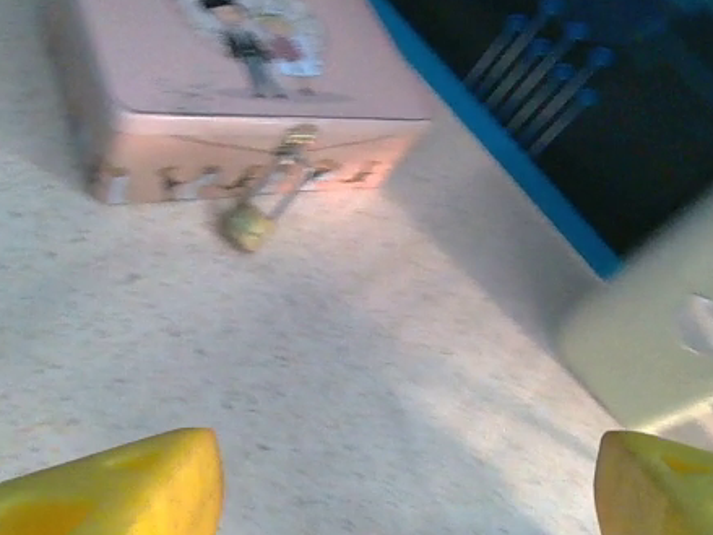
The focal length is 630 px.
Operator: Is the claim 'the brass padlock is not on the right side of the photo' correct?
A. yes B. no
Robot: A. yes
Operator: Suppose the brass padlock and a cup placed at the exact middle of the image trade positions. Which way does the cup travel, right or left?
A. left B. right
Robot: A. left
